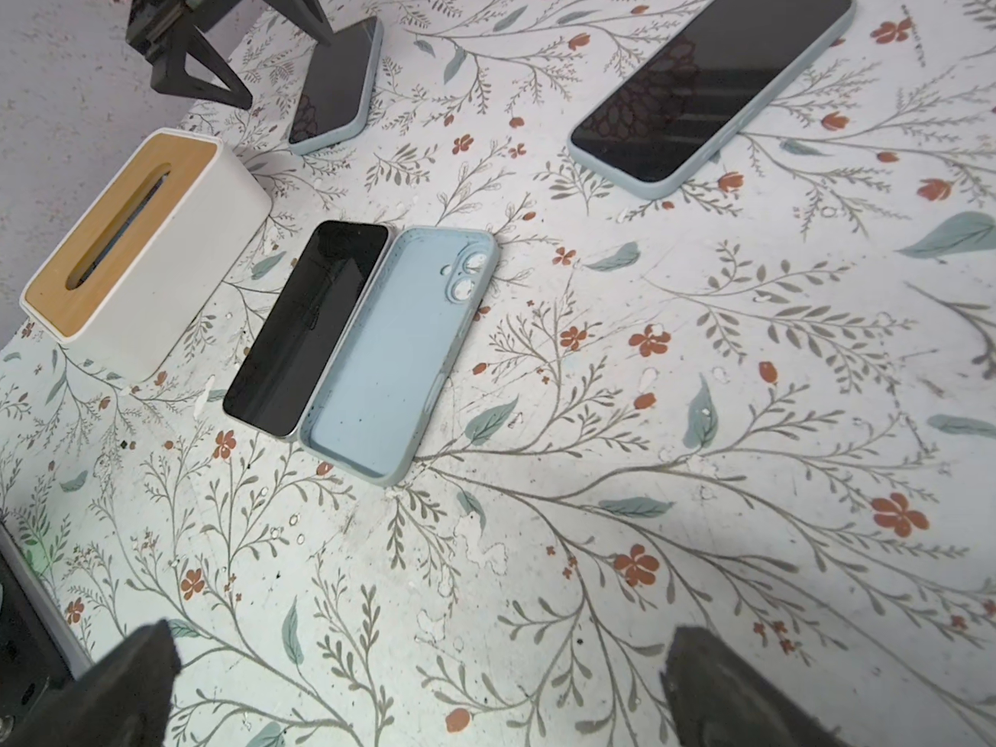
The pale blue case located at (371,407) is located 8.0 inches from the end effector's fingertips.
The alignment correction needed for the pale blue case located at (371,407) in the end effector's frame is 1.3 inches left and 2.4 inches down.
